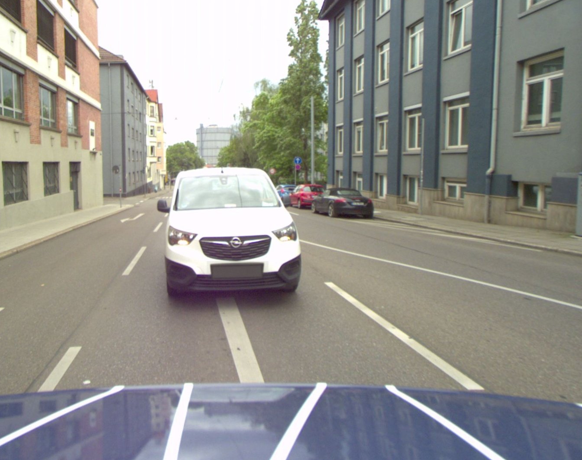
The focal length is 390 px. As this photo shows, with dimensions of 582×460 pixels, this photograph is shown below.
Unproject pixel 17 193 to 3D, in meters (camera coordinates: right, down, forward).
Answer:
(-10.26, -1.24, 12.72)

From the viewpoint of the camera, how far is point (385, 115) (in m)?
22.6

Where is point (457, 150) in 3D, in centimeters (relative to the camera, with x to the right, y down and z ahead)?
(626, -327, 1769)

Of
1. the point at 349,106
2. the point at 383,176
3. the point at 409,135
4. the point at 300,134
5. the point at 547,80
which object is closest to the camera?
the point at 547,80

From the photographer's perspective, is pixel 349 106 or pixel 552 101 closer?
pixel 552 101

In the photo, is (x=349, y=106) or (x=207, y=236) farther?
(x=349, y=106)

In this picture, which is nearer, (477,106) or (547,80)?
(547,80)

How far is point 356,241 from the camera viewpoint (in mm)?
11820

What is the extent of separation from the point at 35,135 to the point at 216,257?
14.1m

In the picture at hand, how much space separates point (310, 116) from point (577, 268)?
33.8 meters

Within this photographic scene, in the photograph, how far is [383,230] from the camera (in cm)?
1492

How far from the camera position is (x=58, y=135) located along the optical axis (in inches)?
651

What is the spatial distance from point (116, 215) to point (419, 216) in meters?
15.0

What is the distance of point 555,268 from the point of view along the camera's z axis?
948 cm

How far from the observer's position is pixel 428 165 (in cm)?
1901

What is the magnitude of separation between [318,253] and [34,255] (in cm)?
694

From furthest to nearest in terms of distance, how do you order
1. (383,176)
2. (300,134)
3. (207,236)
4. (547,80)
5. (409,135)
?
1. (300,134)
2. (383,176)
3. (409,135)
4. (547,80)
5. (207,236)

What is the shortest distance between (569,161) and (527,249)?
344 cm

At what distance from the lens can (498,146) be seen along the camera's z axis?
50.4 feet

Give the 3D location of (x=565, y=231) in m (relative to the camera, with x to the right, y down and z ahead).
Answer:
(7.16, -0.09, 13.23)

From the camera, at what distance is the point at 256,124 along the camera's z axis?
198 feet

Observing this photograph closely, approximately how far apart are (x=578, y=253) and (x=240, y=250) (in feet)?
30.6

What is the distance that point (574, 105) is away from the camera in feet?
41.9
